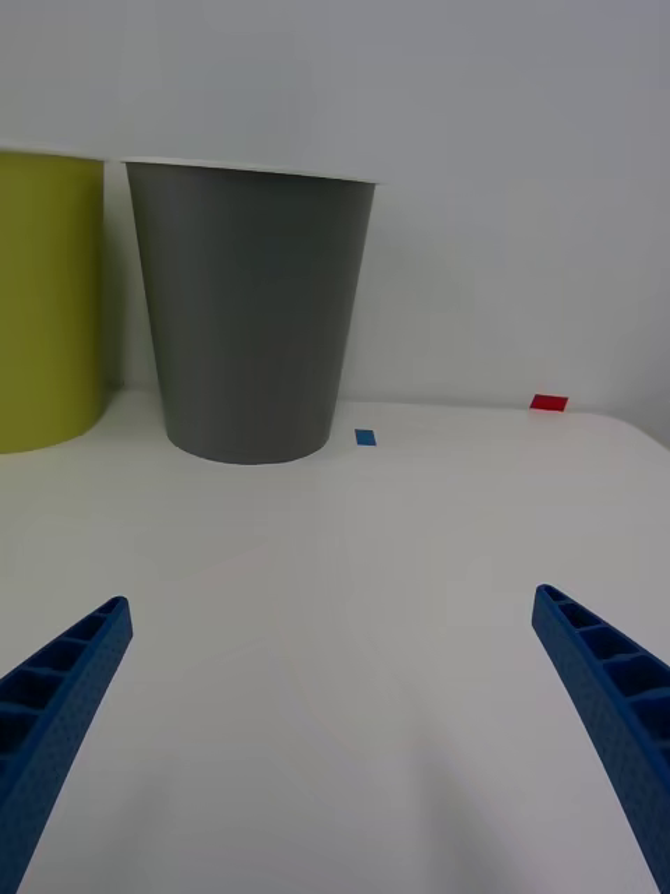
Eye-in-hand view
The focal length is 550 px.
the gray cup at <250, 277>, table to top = 22.2 cm
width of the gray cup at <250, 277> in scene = 16.3 cm
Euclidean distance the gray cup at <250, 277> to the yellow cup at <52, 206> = 15.0 cm
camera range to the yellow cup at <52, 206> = 38.7 cm
